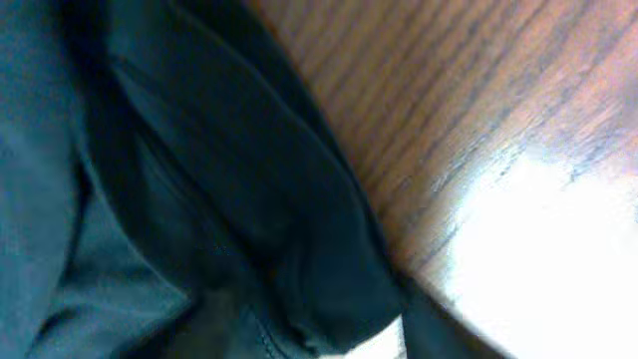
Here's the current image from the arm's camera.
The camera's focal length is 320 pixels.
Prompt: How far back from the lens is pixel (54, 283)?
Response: 116 mm.

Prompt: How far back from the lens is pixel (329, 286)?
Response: 95 mm.

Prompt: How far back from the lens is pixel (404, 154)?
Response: 84 mm.

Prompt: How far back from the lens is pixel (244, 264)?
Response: 96 mm.

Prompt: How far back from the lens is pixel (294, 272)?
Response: 96 mm.

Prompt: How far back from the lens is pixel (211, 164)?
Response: 92 mm.

